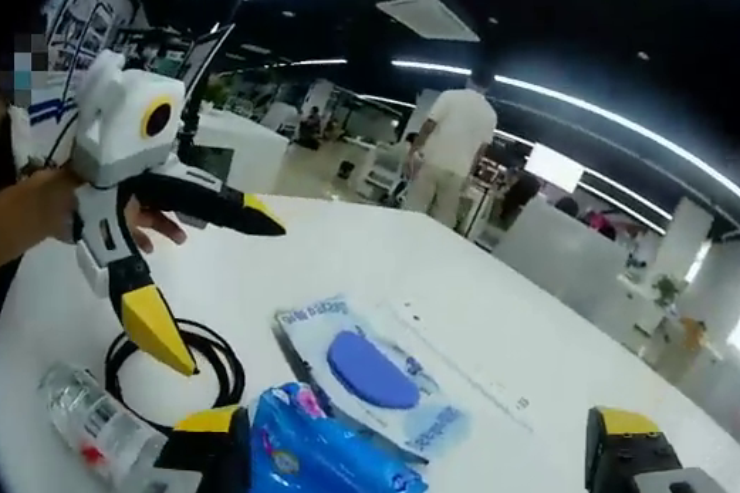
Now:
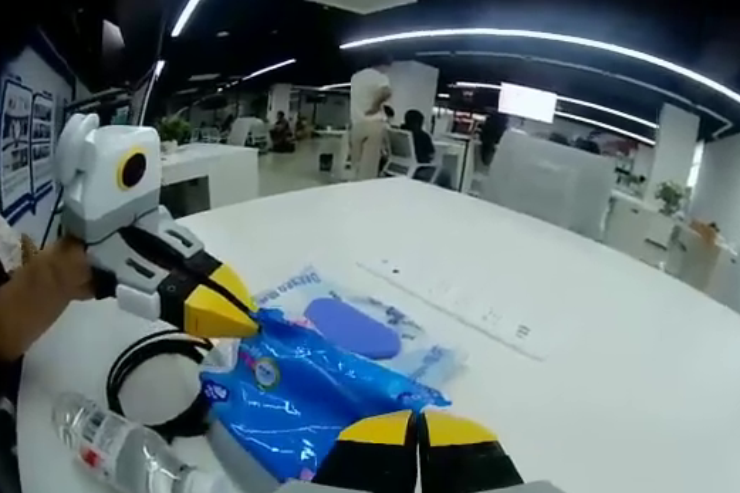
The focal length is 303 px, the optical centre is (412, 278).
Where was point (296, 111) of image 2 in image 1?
[330, 111]
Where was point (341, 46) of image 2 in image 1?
[394, 62]
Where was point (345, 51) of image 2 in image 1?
[396, 69]
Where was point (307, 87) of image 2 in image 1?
[348, 91]
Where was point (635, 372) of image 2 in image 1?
hidden
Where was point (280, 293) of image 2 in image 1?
[308, 315]
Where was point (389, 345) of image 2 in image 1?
[407, 396]
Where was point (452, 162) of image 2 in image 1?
[466, 205]
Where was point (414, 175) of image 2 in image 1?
[428, 210]
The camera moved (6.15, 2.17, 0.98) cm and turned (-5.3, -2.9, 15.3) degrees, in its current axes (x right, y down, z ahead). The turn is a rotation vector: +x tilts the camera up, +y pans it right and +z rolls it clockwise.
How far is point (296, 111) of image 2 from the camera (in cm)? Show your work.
Match in image 1: (330, 111)
Lens distortion: too large to triangulate
Depth ~ 453.7 cm
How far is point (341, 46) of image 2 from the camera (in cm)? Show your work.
Match in image 1: (394, 62)
Lens distortion: too large to triangulate
Depth ~ 369.7 cm
